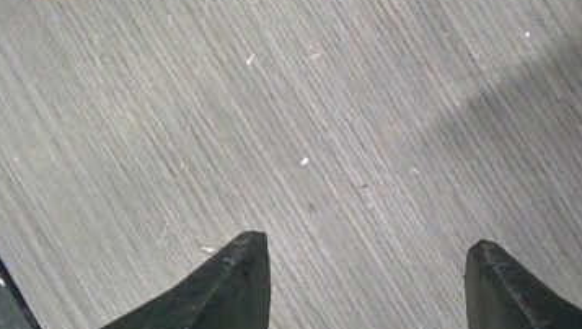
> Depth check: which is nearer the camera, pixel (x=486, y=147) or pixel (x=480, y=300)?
pixel (x=480, y=300)
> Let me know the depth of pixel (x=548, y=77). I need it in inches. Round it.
6
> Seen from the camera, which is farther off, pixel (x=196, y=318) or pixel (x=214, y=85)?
pixel (x=214, y=85)
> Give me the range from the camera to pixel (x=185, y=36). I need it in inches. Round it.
9
